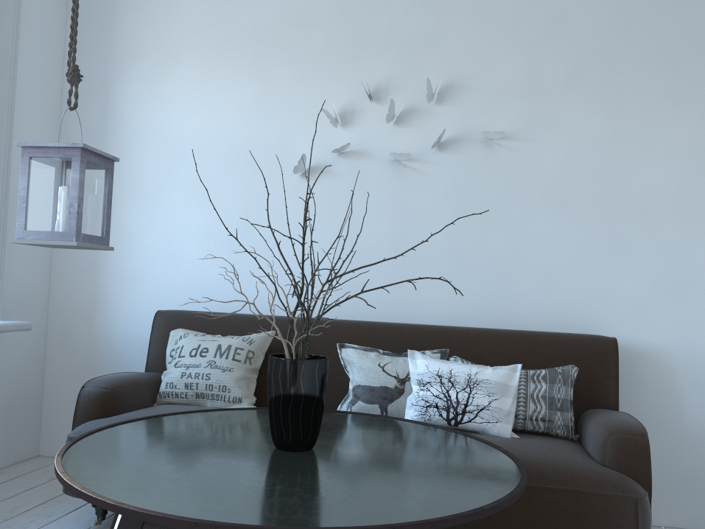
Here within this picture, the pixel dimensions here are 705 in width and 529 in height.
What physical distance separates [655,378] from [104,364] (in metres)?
2.73

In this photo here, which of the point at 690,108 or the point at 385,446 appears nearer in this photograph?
the point at 385,446

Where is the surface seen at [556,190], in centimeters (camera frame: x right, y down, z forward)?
(95, -34, 305)

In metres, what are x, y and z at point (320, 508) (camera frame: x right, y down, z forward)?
(-0.07, 0.53, 1.40)

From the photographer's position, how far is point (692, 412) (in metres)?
2.89

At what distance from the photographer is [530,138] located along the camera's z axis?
309 cm

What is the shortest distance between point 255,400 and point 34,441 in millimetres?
1500

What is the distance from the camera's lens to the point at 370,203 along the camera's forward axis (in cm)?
322

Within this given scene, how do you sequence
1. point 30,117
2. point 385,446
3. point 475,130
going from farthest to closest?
point 30,117
point 475,130
point 385,446

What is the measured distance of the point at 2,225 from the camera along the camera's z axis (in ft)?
10.2

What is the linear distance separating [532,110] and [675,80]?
0.63 m

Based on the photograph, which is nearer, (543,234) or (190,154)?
(543,234)

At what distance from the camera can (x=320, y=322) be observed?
302 centimetres

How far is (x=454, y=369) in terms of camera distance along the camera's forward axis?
258 centimetres

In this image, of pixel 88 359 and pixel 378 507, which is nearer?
pixel 378 507

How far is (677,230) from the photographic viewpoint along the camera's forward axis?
9.64 ft

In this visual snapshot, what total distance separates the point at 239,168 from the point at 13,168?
1116mm

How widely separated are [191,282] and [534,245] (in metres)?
1.73

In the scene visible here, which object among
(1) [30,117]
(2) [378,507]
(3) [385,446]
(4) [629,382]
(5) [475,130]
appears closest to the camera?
(2) [378,507]

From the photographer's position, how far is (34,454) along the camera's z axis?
349 centimetres

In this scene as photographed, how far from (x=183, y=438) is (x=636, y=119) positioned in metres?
2.40

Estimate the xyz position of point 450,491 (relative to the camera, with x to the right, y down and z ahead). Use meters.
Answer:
(0.24, 0.55, 1.58)

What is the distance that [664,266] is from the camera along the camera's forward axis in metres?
2.94
